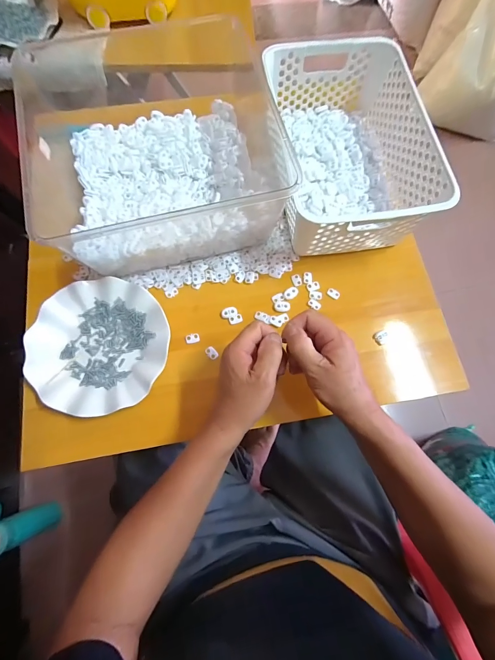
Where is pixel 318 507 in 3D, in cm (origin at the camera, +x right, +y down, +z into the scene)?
(10.1, 25.2, 43.9)

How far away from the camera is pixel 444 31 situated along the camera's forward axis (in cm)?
119.5

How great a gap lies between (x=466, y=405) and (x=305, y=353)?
1481 mm

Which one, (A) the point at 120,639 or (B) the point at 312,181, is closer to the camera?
(A) the point at 120,639

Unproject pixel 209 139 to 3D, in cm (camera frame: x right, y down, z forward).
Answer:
(-5.9, -30.0, 48.7)

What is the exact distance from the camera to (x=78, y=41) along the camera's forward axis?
0.581 m

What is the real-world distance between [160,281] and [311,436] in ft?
1.114

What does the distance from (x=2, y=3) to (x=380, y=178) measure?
2.654 feet

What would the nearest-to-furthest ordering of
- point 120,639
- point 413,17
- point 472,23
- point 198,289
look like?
point 120,639
point 198,289
point 472,23
point 413,17

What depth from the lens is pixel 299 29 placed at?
1588 millimetres

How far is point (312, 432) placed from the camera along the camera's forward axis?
0.496 meters

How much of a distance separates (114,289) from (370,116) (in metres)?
0.513

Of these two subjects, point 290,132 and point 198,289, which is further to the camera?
point 290,132

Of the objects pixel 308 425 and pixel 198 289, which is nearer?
pixel 198 289

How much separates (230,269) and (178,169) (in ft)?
0.598

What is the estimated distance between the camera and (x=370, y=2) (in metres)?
1.403

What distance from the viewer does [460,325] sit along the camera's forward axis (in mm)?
1372

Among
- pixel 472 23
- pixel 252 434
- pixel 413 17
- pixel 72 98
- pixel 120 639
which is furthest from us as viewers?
pixel 413 17

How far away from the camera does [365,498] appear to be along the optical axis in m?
0.440

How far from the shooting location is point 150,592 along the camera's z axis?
12.13 inches

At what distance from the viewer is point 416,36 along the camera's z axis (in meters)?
1.312

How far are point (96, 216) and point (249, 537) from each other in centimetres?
49.2

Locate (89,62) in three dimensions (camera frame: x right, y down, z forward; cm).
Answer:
(-30.3, -51.2, 59.1)
